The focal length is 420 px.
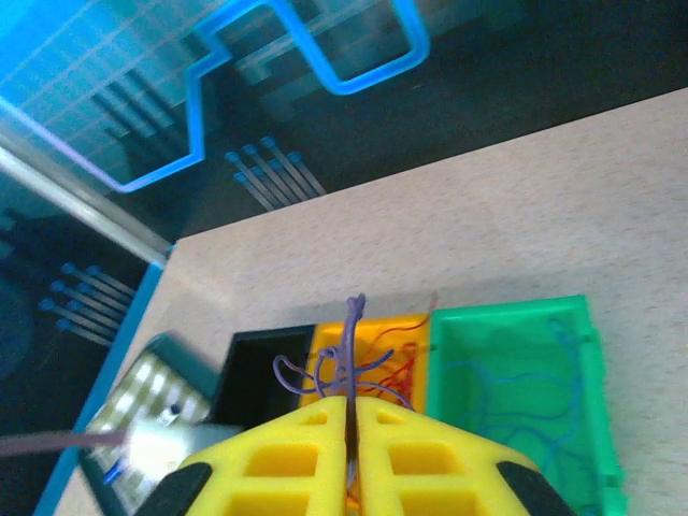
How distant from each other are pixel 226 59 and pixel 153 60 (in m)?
0.100

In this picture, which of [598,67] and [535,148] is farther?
[535,148]

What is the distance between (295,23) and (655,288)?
0.440m

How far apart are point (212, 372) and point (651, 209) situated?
21.57 inches

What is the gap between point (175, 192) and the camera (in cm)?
74.4

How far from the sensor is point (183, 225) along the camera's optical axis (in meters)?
0.825

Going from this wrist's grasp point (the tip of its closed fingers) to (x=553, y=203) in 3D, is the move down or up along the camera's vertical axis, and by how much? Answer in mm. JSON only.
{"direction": "up", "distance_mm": 98}

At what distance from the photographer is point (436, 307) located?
1.496 feet

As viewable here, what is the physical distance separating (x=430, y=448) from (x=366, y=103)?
0.511 meters

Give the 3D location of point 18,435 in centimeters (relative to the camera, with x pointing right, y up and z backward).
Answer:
(-50.8, -27.0, -64.7)

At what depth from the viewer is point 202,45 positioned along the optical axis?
500 millimetres

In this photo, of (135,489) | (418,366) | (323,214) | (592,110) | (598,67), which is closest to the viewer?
(418,366)

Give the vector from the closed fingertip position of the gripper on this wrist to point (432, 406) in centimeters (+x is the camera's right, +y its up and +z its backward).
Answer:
(6.4, -7.4, -22.4)

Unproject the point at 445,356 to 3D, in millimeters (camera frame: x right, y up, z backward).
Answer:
(82, -77, -346)

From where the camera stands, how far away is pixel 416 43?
0.454m

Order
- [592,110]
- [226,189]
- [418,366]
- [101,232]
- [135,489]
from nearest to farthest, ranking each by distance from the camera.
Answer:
[418,366] < [592,110] < [135,489] < [226,189] < [101,232]

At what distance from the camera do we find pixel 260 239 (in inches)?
27.78

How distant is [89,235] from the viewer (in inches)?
31.27

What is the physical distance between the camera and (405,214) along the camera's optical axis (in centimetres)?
55.8

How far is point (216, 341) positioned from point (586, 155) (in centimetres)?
53.8

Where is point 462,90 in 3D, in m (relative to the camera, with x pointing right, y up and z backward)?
(0.137, 0.200, -0.489)

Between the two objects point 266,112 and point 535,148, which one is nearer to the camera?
point 535,148

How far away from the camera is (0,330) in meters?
0.650

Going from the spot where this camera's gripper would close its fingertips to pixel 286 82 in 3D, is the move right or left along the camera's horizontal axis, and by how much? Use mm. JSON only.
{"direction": "left", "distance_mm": 75}

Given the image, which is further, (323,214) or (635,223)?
(323,214)

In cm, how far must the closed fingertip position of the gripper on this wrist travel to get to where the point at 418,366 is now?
26.3

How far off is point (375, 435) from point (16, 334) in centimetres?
80.3
